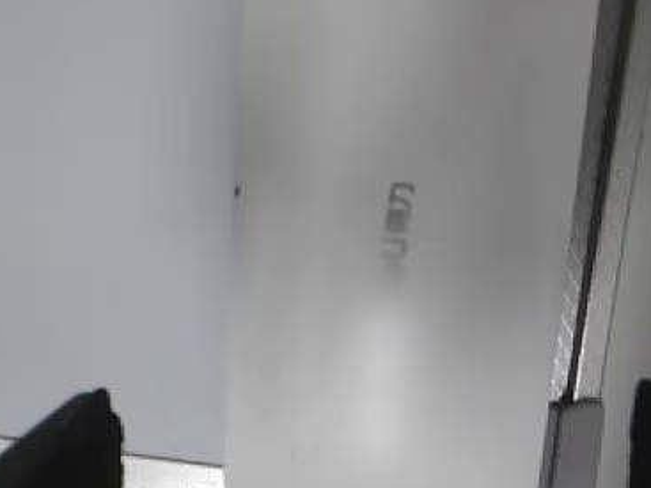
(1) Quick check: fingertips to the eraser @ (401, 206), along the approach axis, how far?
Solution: Approx. 5.5 cm.
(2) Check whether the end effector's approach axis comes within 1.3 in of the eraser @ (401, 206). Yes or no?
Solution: yes
